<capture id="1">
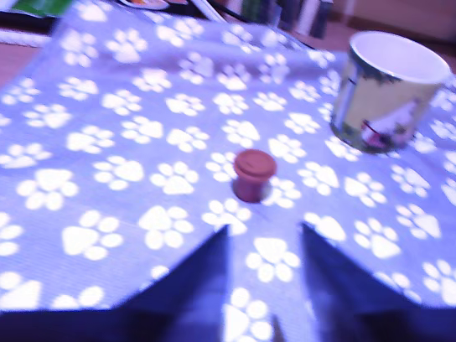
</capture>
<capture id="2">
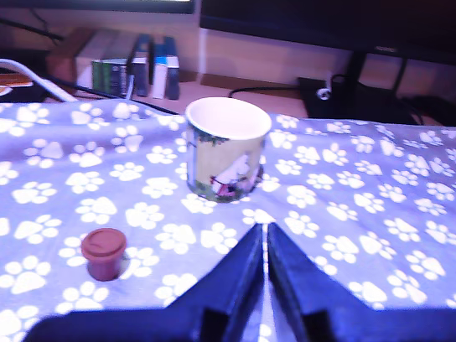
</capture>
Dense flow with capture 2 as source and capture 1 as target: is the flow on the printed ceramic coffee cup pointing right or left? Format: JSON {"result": "right"}
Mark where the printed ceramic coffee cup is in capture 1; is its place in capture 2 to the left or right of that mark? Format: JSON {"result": "left"}
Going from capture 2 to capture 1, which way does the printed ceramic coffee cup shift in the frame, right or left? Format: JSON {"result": "right"}
